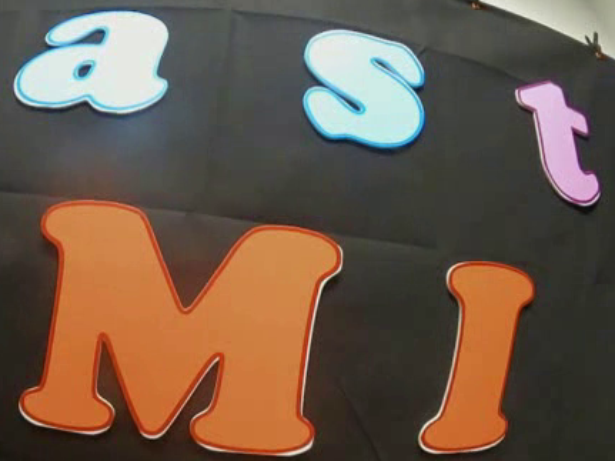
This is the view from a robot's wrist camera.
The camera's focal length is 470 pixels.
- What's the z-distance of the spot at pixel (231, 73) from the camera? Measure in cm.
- 63.1 cm
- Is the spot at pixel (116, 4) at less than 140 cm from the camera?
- yes
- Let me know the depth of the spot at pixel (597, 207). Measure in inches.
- 29.8 in
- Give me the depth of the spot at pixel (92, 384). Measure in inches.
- 18.0 in
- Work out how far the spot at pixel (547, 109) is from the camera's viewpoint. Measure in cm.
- 79.7 cm
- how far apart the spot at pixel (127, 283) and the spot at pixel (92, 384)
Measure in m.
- 0.143 m
